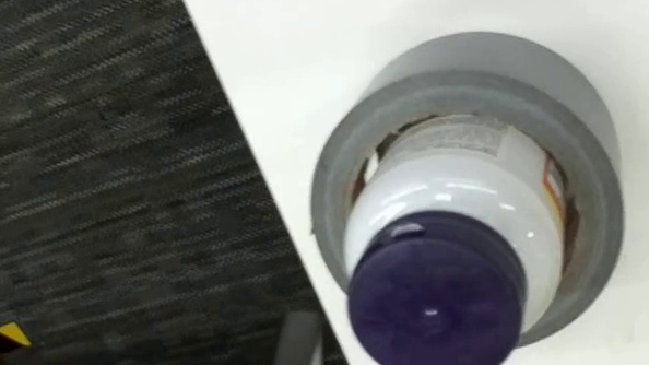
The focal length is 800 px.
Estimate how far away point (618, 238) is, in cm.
25.3
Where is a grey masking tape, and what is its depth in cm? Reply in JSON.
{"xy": [488, 74], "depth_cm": 23.7}
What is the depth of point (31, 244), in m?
1.366
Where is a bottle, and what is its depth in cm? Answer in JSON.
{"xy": [455, 222], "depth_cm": 18.9}
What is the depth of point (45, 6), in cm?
116.2
